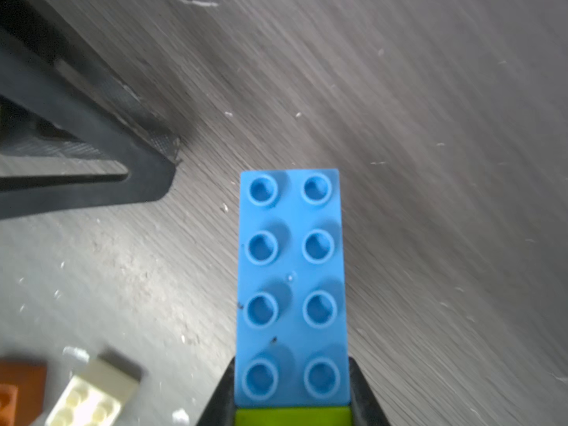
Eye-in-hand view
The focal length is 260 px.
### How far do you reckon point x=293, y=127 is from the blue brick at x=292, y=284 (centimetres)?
Approximately 11.0 centimetres.

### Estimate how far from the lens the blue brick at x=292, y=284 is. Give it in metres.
I'd estimate 0.077 metres.

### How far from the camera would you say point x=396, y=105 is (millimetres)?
The depth is 161 millimetres.

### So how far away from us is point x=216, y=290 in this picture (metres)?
About 0.168 metres from the camera.

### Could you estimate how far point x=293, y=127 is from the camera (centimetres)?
Approximately 16.3 centimetres.

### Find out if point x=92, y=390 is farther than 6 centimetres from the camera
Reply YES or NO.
YES

